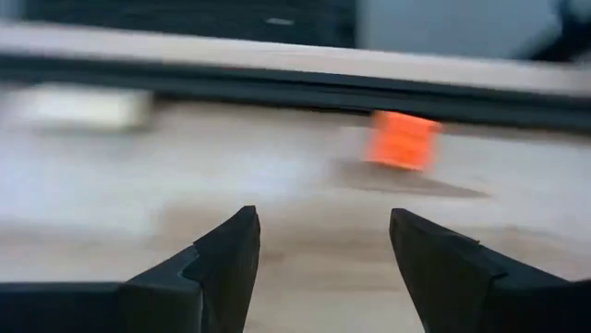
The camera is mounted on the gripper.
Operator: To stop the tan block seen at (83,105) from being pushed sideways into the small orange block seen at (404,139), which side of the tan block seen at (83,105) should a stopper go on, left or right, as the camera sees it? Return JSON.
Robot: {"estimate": "right"}
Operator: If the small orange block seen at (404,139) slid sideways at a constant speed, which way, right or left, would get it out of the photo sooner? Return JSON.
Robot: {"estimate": "right"}
